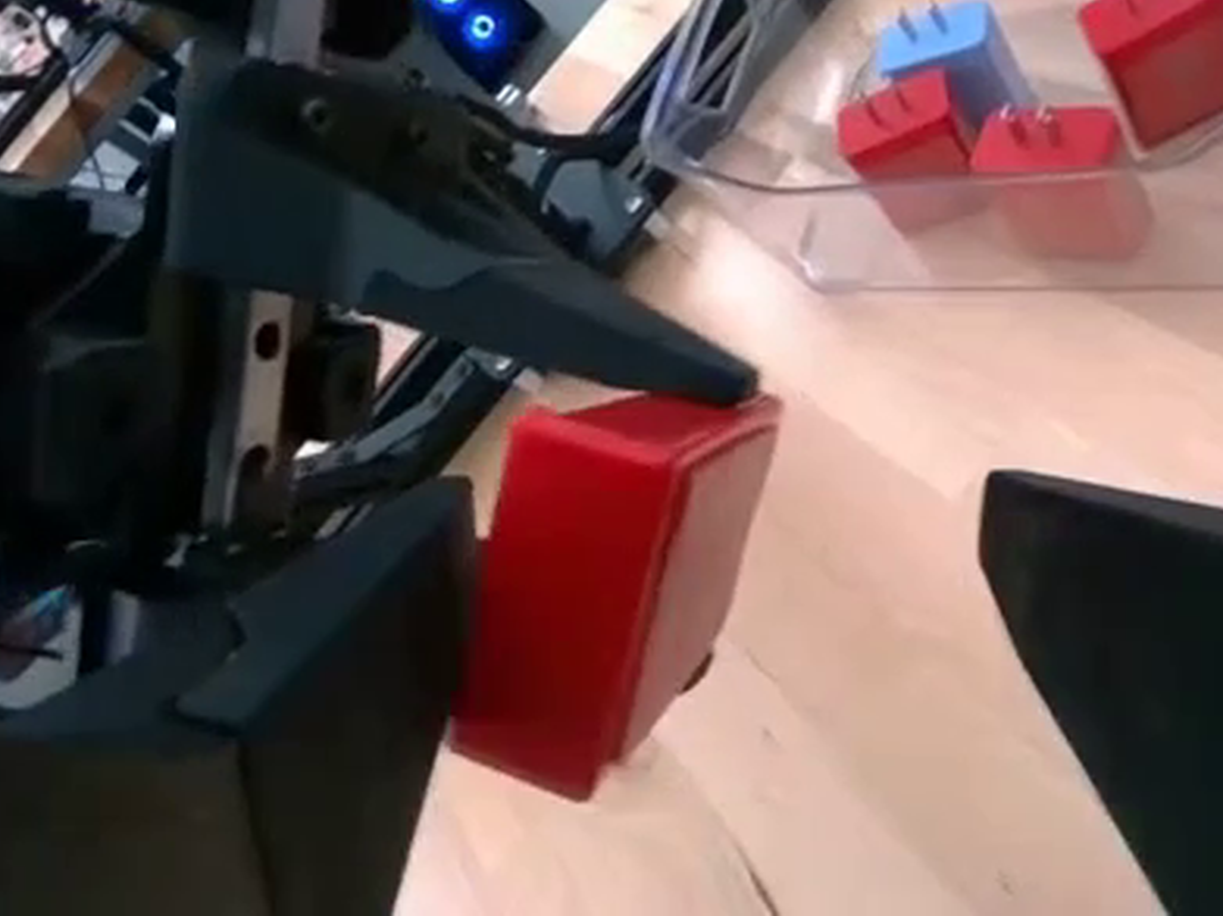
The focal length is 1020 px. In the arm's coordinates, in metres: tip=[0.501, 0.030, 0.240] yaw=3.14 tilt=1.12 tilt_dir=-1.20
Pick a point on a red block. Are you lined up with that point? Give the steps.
Red block: pixel (1162, 26)
Spot straight below the gripper: (748, 525)
Error right in the picture ~ 0.064 m
Error up in the picture ~ 0.247 m
Picture right, in the arm's axes = (cos(yaw), sin(yaw)) = (cos(3.14), sin(3.14)) = (-1.000, 0.002)
Picture up, in the arm's axes = (-sin(yaw), cos(yaw)) = (-0.002, -1.000)
Move = error right * picture right + error up * picture up = 0.064 * (-1.000, 0.002) + 0.247 * (-0.002, -1.000) = (-0.064, -0.247) m
New position = tip + move = (0.501, 0.030) + (-0.064, -0.247) = (0.437, -0.217) m
Length of the move = sqrt((-0.064)**2 + (-0.247)**2) = 0.255 m
Lined up (within 0.02 m)? 0.255 >= 0.02, so no
